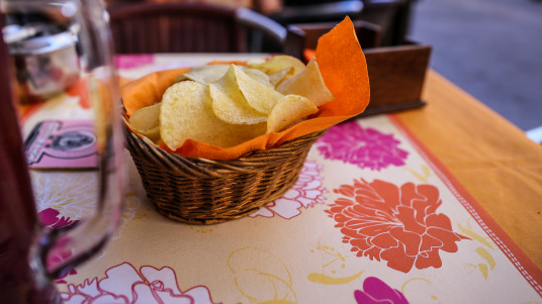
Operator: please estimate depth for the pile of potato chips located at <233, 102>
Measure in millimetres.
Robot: about 507 mm
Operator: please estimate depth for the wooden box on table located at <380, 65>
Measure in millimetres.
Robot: about 699 mm
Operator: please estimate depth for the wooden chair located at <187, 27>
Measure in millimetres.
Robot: about 1203 mm
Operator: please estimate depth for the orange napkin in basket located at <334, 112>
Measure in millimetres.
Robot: about 520 mm
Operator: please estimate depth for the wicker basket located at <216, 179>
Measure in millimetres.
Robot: about 453 mm
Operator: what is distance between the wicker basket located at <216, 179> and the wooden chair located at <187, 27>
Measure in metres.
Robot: about 0.787 m
